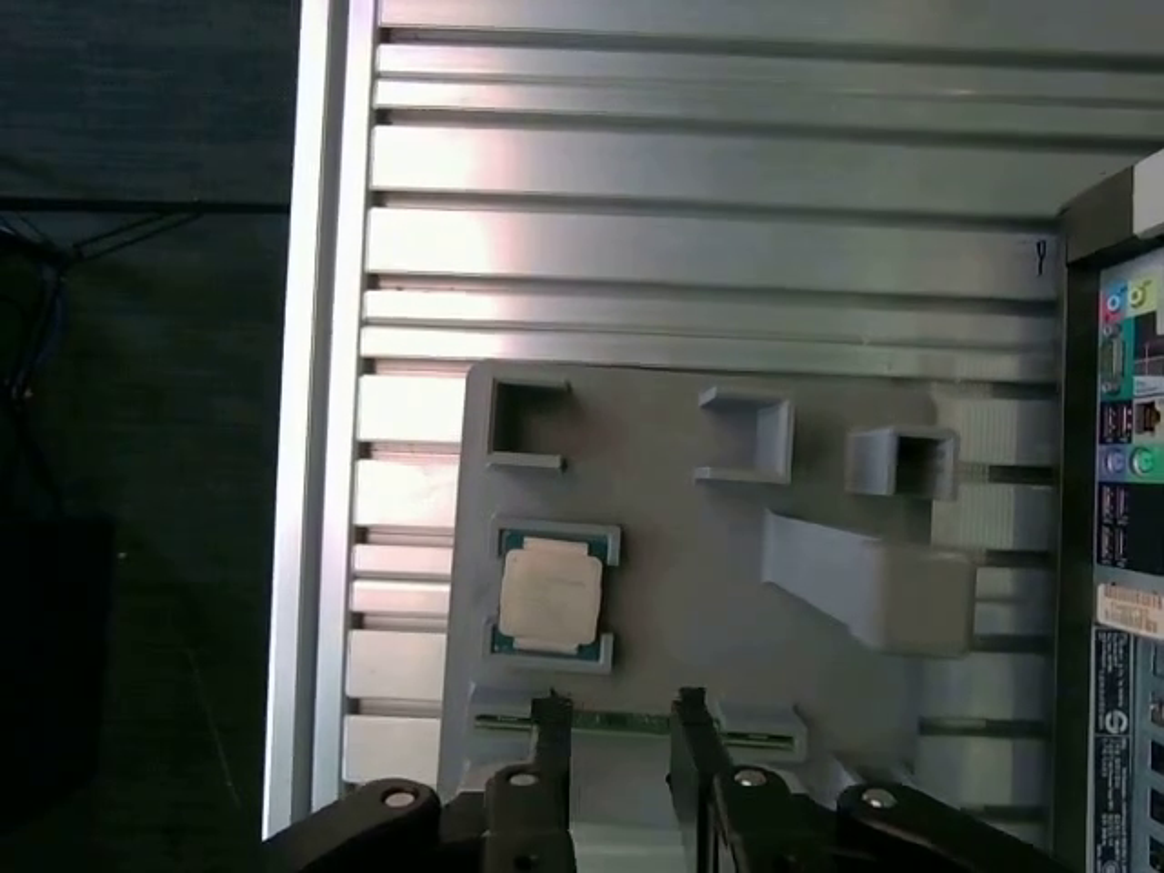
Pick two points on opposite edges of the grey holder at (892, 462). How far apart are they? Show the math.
Real span: about 4.6 cm
Edge pixels: (846, 459), (956, 464)
Span in the image = sqrt((956 - 846)^2 + (464 - 459)^2) = 110 px
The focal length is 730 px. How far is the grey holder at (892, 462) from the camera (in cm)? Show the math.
Distance = focal length * real span / span in the image = 730 * 4.6 / 110 = 30.5 cm
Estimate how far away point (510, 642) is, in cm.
31.9
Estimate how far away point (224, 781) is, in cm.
117.2
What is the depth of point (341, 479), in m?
0.34
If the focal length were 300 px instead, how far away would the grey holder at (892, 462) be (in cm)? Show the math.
Distance = focal length * real span / span in the image = 300 * 4.6 / 110 = 12.5 cm
